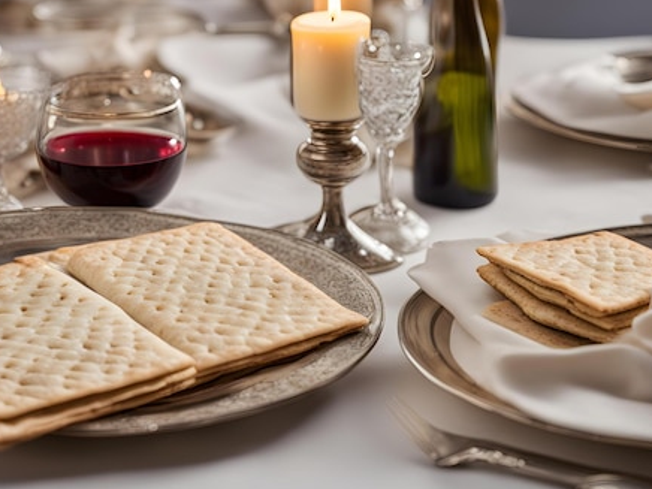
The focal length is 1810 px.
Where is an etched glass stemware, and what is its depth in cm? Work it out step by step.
Pixel: (392, 129)
Edge pixels: (386, 33), (395, 251)
Apparent span = √((395 - 386)² + (251 - 33)²) = 218 px
Real span ≈ 14.4 cm
Depth = focal length × real span / apparent span = 1810 × 14.4 / 218 = 119.6 cm
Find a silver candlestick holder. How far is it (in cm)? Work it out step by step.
Pixel: (332, 177)
Edge pixels: (320, 121), (365, 271)
Apparent span = √((365 - 320)² + (271 - 121)²) = 157 px
Real span ≈ 10.5 cm
Depth = focal length × real span / apparent span = 1810 × 10.5 / 157 = 121.1 cm
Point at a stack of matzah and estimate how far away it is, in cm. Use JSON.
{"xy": [108, 326], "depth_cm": 99.5}
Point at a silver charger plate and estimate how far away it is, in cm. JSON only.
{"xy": [458, 383], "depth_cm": 96.5}
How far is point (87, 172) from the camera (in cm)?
121.8
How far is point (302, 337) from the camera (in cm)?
98.8
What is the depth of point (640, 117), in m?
1.358
